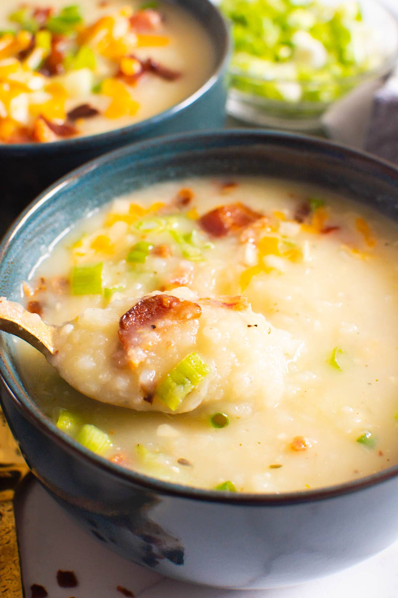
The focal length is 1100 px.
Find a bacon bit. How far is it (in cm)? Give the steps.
Location: (149, 317)
Endpoints: (121, 342), (190, 301)
Span in pixels = √((190 - 121)² + (342 - 301)²) = 80 px
Actual span ≈ 2.1 cm
Distance = focal length × actual span / span in pixels = 1100 × 2.1 / 80 = 28.9 cm
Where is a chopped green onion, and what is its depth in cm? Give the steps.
Location: (182, 380)
Endpoints: (163, 401), (201, 358)
Span in pixels = √((201 - 163)² + (401 - 358)²) = 57 px
Actual span ≈ 1.4 cm
Distance = focal length × actual span / span in pixels = 1100 × 1.4 / 57 = 27.0 cm
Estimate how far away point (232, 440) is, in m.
0.28
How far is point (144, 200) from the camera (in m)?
0.36
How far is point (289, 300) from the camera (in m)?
0.32
